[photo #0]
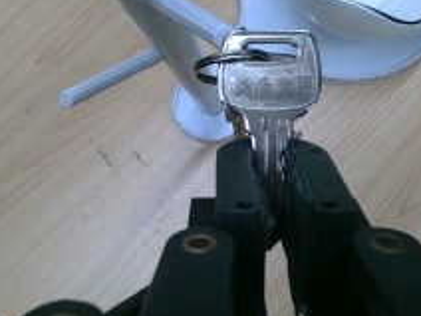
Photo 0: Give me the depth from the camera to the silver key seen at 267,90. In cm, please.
Roughly 9.8 cm.
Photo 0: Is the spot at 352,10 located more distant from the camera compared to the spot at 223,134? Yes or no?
No
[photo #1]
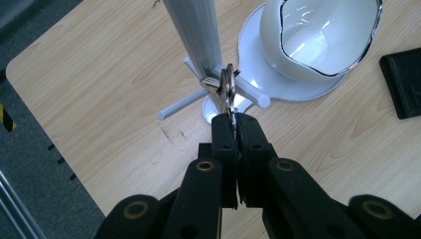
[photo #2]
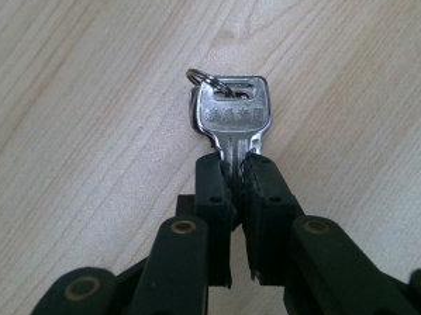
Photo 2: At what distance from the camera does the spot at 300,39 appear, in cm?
Looks like 12.5 cm.
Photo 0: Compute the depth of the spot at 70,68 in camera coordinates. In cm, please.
35.4 cm from the camera.
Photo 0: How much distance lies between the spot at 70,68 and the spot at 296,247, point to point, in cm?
roughly 31.3 cm
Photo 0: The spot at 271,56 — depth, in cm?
9.7 cm.
